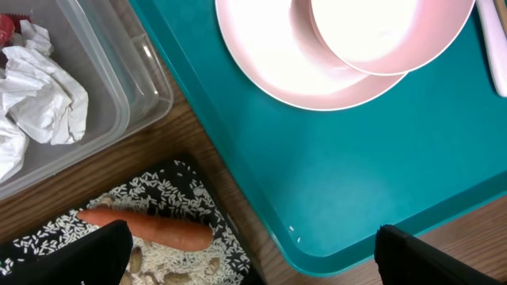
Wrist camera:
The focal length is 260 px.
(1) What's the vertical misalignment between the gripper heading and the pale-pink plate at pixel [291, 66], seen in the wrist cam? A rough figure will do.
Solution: Move 33 mm up.
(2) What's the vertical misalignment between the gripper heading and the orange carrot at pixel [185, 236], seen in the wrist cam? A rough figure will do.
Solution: Move 116 mm down.
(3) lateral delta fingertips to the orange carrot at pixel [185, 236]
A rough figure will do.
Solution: 65 mm to the left, roughly.
